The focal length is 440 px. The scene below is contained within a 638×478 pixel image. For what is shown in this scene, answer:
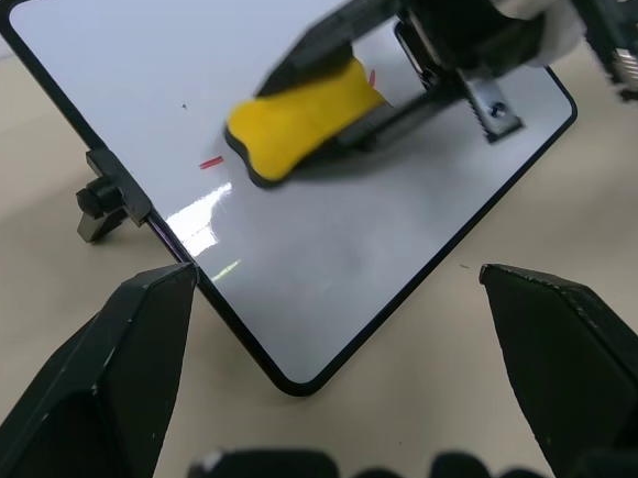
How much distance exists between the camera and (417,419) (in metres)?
0.175

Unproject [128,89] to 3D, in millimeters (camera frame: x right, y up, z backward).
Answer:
(-77, 60, -173)

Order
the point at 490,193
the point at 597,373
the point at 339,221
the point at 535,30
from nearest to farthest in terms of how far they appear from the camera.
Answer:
1. the point at 597,373
2. the point at 535,30
3. the point at 339,221
4. the point at 490,193

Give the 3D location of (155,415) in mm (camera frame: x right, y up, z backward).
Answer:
(-29, -31, -75)

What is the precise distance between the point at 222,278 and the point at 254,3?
138 millimetres

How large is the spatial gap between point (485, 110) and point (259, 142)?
3.41 inches

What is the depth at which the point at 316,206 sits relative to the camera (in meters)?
0.195

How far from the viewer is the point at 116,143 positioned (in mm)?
164

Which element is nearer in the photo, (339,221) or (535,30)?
(535,30)

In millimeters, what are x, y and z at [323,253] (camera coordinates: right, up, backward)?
(2, -6, -189)

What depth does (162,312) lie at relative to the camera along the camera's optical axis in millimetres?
81

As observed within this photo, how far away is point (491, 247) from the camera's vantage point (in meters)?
0.228

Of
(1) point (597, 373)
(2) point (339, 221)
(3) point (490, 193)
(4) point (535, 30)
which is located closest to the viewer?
(1) point (597, 373)

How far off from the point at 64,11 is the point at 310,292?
0.150m

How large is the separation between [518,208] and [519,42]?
0.112 metres

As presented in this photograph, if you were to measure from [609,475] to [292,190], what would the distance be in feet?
0.509

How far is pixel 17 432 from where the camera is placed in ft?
0.177

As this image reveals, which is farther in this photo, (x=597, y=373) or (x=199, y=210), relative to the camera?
(x=199, y=210)

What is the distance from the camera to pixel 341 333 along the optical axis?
0.181m

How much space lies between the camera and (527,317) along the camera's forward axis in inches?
3.45

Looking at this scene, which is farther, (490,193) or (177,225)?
(490,193)

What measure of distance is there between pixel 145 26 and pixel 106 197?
3.20 inches

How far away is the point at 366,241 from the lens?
20.0 centimetres
